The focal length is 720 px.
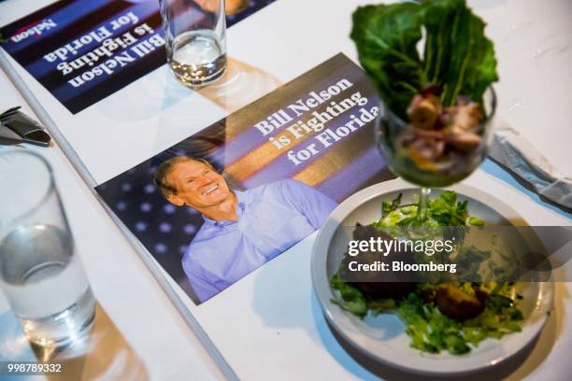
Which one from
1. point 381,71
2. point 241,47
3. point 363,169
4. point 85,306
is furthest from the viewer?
point 241,47

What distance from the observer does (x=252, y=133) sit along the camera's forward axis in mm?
827

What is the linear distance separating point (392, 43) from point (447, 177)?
4.6 inches

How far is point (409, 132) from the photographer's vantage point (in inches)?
21.2

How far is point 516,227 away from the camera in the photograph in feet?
2.25

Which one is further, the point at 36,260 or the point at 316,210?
the point at 316,210

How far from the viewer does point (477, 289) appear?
2.10ft

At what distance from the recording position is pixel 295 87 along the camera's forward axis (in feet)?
2.85

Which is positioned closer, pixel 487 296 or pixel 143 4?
pixel 487 296

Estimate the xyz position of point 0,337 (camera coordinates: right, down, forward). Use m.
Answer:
(-0.27, 0.14, 0.67)

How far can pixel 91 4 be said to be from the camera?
98 centimetres

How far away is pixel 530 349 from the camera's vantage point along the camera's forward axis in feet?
2.09

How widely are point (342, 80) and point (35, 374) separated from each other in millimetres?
474

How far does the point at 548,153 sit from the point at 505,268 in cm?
18

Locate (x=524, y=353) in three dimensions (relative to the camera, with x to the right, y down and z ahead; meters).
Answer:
(0.21, 0.14, 0.63)

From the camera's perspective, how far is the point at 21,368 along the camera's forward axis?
2.13ft

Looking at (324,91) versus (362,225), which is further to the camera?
(324,91)

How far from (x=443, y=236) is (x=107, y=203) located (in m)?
0.35

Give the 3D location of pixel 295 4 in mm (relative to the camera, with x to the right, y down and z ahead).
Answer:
(13, -251, 973)

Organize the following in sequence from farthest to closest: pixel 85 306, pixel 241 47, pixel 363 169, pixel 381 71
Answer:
pixel 241 47 > pixel 363 169 > pixel 85 306 > pixel 381 71

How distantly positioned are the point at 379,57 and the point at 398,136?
0.07 meters

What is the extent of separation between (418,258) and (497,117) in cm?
24

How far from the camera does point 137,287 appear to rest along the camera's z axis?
70 centimetres
